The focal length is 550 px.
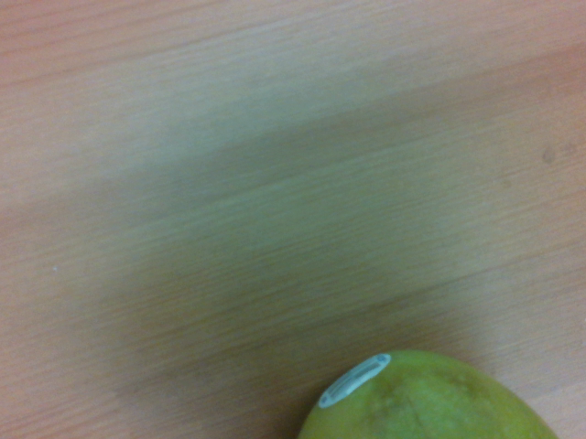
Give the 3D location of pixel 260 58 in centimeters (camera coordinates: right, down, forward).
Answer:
(-0.9, -3.9, 14.1)

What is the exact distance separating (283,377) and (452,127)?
82mm

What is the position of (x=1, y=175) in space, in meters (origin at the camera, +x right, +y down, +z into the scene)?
(-0.072, -0.010, 0.139)

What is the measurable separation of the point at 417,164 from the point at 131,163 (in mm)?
75

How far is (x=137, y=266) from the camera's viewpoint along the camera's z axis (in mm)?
144

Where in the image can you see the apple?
(429,401)

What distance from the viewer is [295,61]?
0.142 metres

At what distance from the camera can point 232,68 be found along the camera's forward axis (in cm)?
14.1

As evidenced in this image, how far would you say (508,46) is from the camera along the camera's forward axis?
14.7 cm

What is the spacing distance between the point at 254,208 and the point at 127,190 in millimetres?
32

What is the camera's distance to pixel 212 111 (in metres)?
0.141

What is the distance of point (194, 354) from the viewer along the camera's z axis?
0.149 metres

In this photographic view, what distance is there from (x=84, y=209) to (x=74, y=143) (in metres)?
0.017

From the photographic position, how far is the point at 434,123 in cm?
14.8

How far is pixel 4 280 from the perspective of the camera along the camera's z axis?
0.466ft
